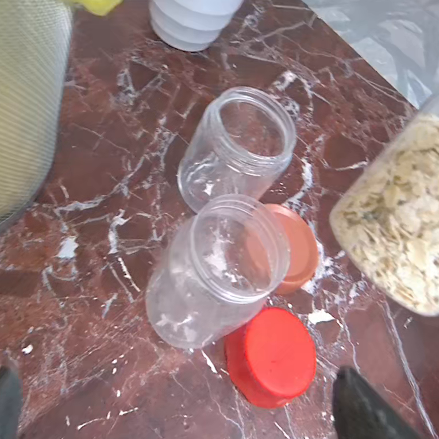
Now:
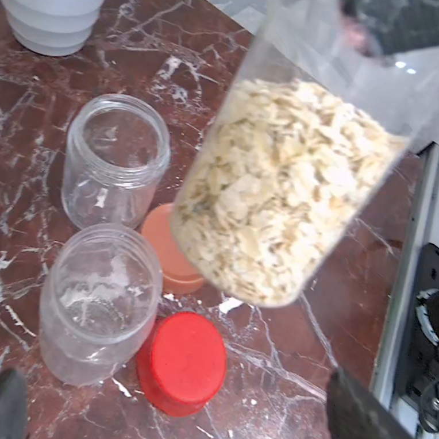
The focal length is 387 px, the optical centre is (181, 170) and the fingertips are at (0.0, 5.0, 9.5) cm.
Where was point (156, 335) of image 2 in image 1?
[252, 322]
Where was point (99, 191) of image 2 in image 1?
[210, 178]
